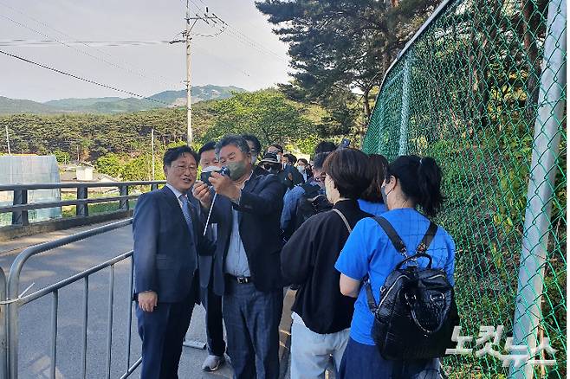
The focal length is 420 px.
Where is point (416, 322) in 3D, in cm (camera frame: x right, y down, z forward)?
(48, 49, 156)

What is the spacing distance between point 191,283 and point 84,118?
7812cm

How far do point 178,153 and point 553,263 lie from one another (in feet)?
7.05

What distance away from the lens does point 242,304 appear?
2645mm

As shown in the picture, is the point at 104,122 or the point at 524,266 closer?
the point at 524,266

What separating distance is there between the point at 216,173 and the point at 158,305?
0.88 meters

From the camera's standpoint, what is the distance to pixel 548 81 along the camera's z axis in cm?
128

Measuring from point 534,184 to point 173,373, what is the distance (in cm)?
233

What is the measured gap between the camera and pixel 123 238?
8000mm

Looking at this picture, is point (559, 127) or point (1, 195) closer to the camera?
point (559, 127)

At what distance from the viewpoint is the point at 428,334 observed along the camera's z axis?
62.2 inches

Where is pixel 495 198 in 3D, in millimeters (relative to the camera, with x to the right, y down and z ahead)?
(1044, 45, 2102)

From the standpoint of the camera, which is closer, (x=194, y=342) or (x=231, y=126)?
(x=194, y=342)

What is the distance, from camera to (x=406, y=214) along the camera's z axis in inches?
67.2

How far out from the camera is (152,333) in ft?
8.20

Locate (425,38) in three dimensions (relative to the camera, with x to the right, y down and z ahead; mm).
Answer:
(928, -996, 2797)

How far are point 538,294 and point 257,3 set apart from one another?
63.4 feet

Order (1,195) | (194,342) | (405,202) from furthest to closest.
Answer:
(1,195)
(194,342)
(405,202)

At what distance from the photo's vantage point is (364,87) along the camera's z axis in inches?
796

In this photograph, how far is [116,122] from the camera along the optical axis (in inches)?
2793

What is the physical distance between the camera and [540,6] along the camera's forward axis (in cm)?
236

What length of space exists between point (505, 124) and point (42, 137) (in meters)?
78.9

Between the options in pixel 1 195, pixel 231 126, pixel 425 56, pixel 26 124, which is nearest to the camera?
pixel 425 56
